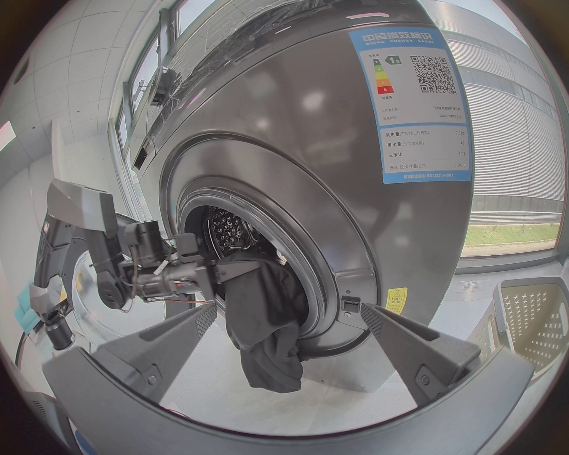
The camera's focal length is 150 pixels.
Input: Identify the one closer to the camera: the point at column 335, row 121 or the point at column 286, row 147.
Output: The point at column 335, row 121
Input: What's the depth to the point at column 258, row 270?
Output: 9.0 inches
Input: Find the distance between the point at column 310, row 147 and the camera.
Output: 4.0 inches
